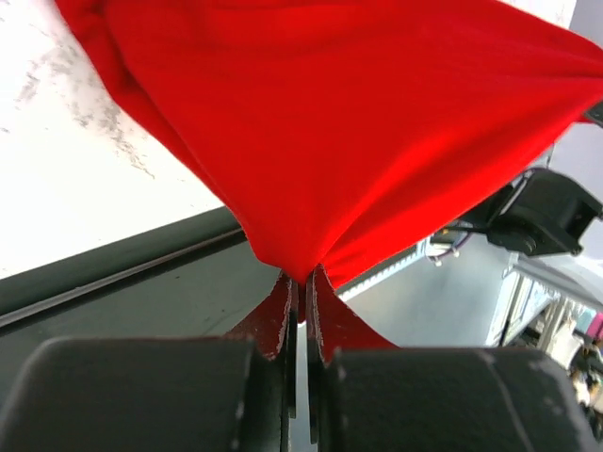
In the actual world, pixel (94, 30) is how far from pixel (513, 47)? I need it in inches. 9.0 inches
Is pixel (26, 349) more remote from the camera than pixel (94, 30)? yes
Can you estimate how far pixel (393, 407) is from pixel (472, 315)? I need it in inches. 30.4 inches
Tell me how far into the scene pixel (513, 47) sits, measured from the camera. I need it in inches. 8.3 inches
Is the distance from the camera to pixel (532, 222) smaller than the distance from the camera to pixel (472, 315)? yes
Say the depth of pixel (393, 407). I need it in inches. 1.2 inches
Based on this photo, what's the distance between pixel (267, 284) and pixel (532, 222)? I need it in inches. 10.8 inches
